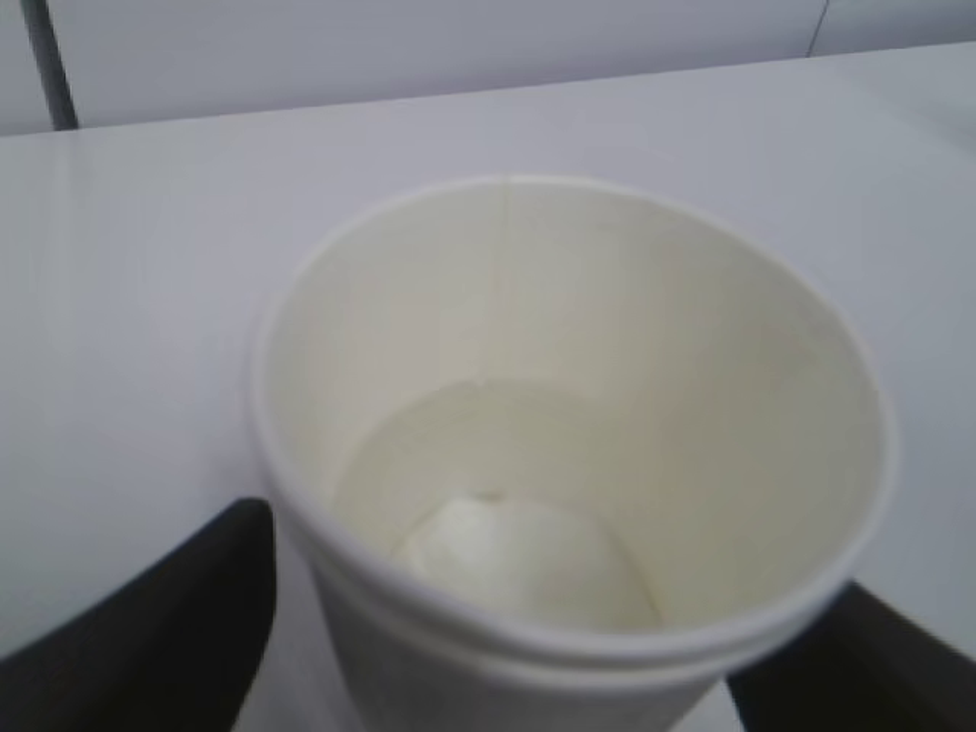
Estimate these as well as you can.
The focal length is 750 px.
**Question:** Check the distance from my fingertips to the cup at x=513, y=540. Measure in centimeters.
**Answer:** around 3.2 cm

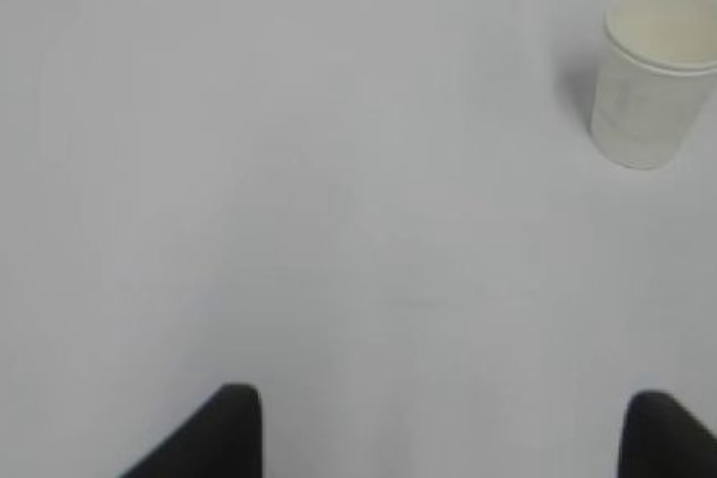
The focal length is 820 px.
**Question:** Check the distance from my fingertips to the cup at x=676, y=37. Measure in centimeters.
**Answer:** around 38.2 cm

